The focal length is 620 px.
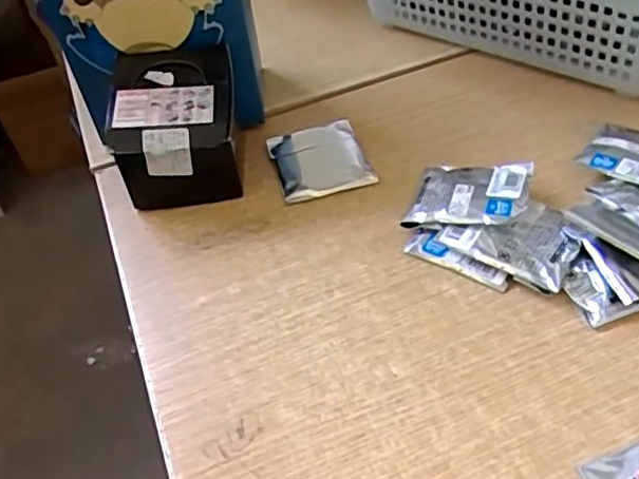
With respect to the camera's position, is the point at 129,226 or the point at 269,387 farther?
the point at 129,226

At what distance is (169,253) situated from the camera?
0.420m

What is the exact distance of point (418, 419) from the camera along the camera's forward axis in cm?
31.3

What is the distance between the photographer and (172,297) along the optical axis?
39.2cm

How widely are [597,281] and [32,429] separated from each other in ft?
3.690

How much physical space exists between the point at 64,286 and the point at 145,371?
1346 millimetres

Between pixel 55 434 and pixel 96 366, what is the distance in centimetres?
15.1

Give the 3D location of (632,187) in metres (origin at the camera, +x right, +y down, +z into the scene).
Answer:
(0.202, -0.034, 0.396)

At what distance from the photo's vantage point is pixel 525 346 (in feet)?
1.104

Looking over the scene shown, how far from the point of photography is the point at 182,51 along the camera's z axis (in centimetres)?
46.0

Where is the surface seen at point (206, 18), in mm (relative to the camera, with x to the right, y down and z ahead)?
(-81, -159, 447)

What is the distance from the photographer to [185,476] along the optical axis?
304 mm

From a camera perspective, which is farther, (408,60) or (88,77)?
(408,60)

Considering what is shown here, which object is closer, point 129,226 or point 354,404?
point 354,404

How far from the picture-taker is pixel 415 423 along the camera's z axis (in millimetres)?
311

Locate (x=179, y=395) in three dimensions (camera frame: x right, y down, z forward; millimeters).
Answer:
(-77, 85, 338)

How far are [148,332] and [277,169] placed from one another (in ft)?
0.530

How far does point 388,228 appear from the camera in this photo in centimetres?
41.2

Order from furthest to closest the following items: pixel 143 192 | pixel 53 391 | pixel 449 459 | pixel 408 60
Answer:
1. pixel 53 391
2. pixel 408 60
3. pixel 143 192
4. pixel 449 459

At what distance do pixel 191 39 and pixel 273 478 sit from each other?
316 mm

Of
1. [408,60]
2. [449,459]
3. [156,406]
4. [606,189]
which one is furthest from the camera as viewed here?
[408,60]

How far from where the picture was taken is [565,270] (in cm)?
36.0

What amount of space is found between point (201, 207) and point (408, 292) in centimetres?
17.0
